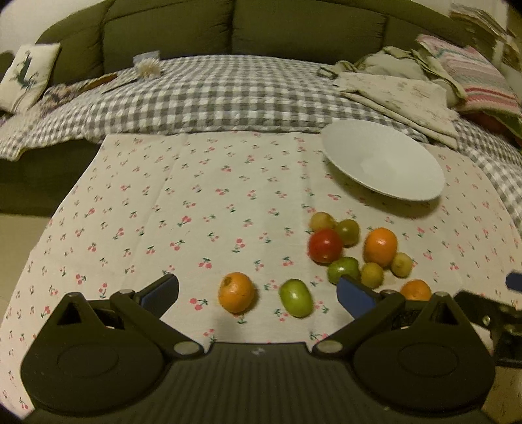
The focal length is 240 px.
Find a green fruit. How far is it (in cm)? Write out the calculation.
Position in the image: (294, 293)
Edge pixels: (283, 305), (309, 291)
Apparent size = √((309 − 283)² + (305 − 291)²) = 30 px
Physical size ≈ 2.6 cm
Distance = focal length × physical size / apparent size = 240 × 2.6 / 30 = 20.8 cm
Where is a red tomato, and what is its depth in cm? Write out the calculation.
Position in the image: (325, 243)
Edge pixels: (308, 246), (343, 246)
Apparent size = 343 − 308 = 35 px
Physical size ≈ 3.6 cm
Distance = focal length × physical size / apparent size = 240 × 3.6 / 35 = 24.7 cm
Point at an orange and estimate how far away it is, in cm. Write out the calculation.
Position in the image: (236, 293)
Edge pixels: (227, 310), (245, 274)
Apparent size = √((245 − 227)² + (310 − 274)²) = 40 px
Physical size ≈ 3.6 cm
Distance = focal length × physical size / apparent size = 240 × 3.6 / 40 = 21.6 cm
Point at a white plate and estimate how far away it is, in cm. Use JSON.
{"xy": [376, 155], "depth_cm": 37.7}
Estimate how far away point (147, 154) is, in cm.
38.8
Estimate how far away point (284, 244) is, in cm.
26.3
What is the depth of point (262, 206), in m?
0.30
